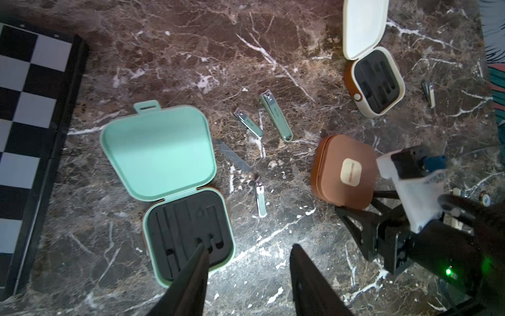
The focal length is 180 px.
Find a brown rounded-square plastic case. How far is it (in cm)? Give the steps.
Location: (341, 150)
Edge pixels: (337, 205), (352, 138)
Apparent size = √((352 − 337)² + (205 − 138)²) = 69 px
True size ≈ 10.9 cm
Distance from the camera = focal length × true size / apparent size = 180 × 10.9 / 69 = 28.4 cm
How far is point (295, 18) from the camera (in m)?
0.319
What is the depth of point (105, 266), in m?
0.227
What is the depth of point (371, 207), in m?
0.331
